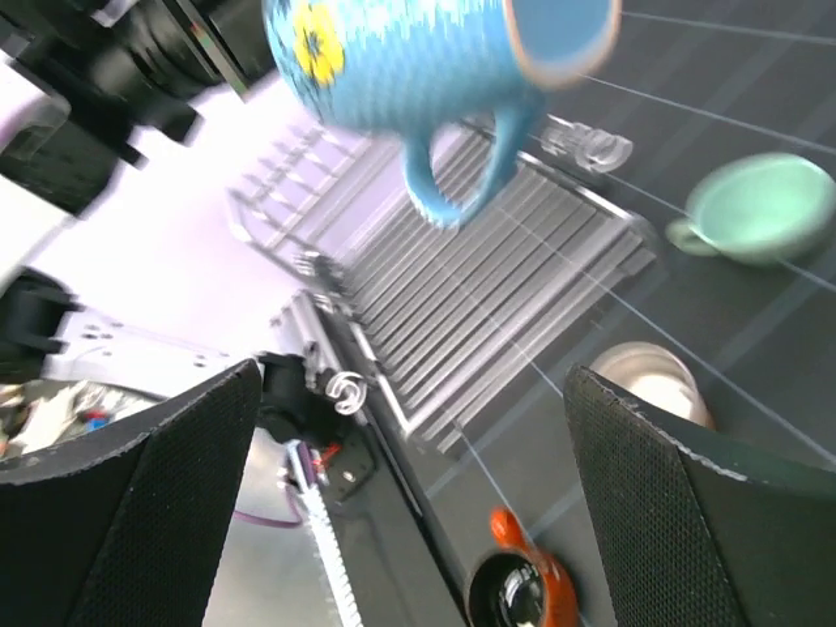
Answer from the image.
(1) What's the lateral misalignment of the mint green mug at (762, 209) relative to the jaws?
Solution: 30.1 cm to the right.
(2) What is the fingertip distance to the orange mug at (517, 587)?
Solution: 35.5 cm.
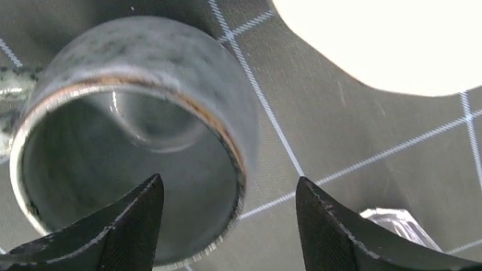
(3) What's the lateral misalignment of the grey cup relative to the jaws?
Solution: 1.1 cm to the left.
